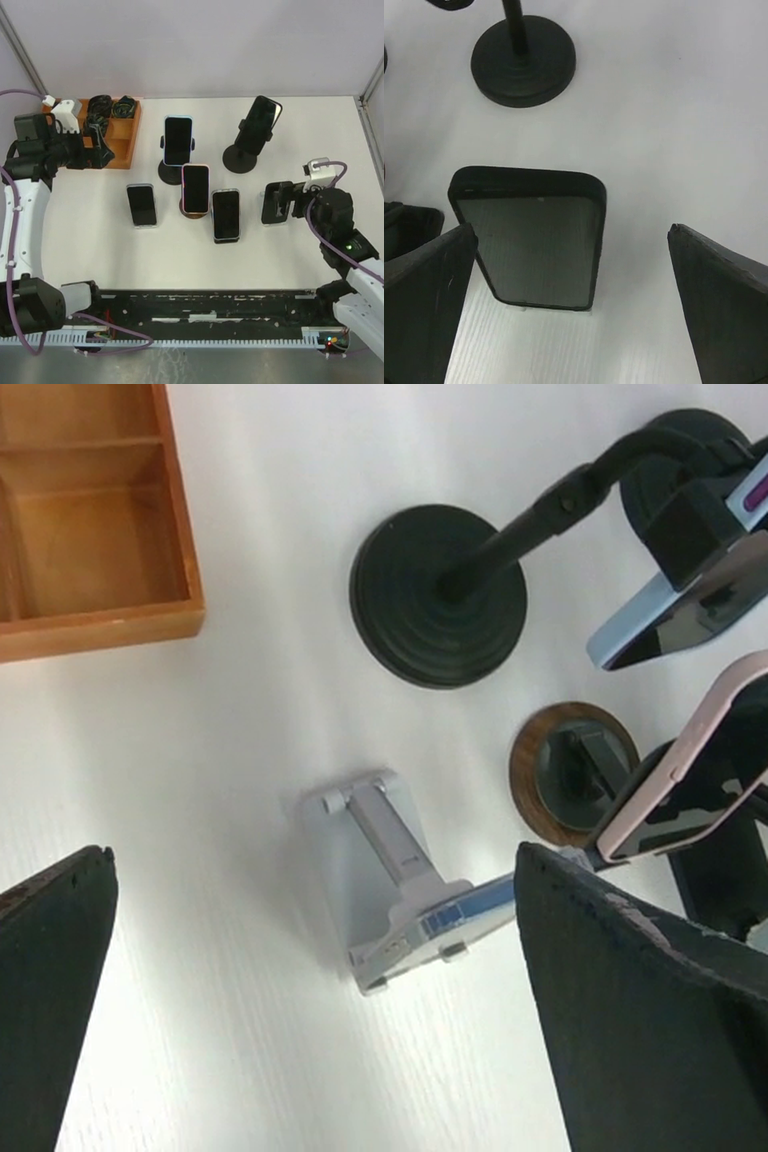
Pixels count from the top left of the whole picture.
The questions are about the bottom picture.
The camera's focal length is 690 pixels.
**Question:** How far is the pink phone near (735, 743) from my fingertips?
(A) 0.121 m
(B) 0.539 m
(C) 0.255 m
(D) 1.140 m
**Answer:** C

